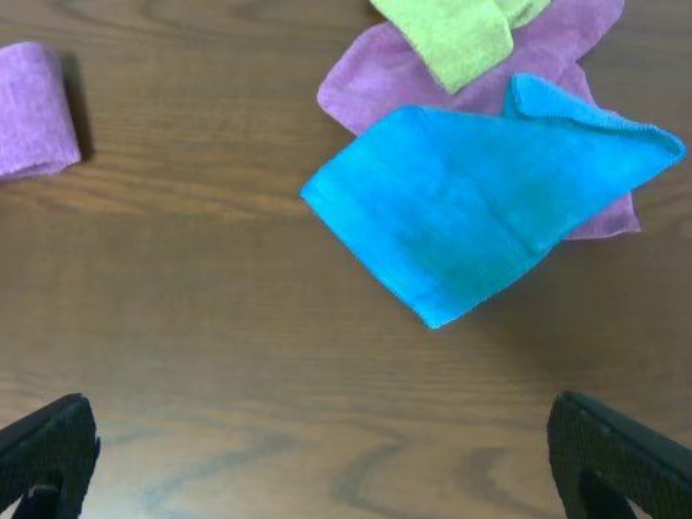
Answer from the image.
Prompt: Tell me which of point [296, 142] and point [440, 428] is more distant from the lens.
Response: point [296, 142]

Prompt: Camera-to-point [294, 343] range? I need it in centimeters. Digits only.
Response: 37.0

Prompt: how far apart point [294, 343] and point [544, 247]
I need it in centimeters. Digits only.
Response: 21.9

Prompt: How far back from the lens is point [548, 258]? I need it in centimeters. Digits only.
Response: 41.3

Prompt: Point [154, 313] — depth? I need it in centimeters. Digits only.
Response: 36.9

